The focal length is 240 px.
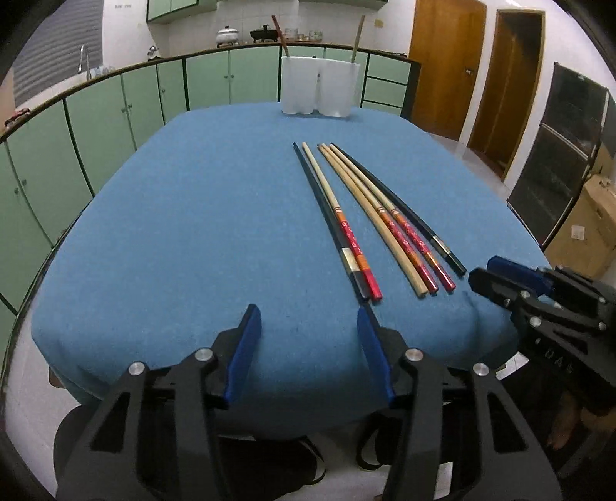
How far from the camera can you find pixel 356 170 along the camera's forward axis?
0.804 ft

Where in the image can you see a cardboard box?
(589, 227)

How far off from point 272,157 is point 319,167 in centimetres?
5.8

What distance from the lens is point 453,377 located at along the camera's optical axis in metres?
0.064

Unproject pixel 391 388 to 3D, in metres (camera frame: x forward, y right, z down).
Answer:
(0.064, 0.026, 0.043)

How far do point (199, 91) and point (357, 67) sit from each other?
212.5cm

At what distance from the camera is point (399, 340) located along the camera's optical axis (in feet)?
0.283

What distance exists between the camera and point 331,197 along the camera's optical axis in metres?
0.204

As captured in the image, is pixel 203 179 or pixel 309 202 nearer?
pixel 309 202

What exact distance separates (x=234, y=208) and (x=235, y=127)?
237 millimetres

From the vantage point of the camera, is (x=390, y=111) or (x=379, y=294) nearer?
(x=379, y=294)

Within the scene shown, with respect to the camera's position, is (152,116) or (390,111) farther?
(390,111)

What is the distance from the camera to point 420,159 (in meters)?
0.308

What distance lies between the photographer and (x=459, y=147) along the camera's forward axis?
6.962ft

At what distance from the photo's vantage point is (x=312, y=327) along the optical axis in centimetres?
12.5

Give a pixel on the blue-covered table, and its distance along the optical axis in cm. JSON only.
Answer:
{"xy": [192, 231], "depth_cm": 16.9}

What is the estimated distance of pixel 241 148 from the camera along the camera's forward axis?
27.8 cm

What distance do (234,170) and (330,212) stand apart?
0.122 metres

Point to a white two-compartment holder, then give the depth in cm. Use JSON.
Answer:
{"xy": [316, 89], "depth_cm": 38.1}

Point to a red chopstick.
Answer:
(279, 34)

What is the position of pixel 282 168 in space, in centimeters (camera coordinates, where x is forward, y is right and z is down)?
(24.2, -2.9, -9.0)
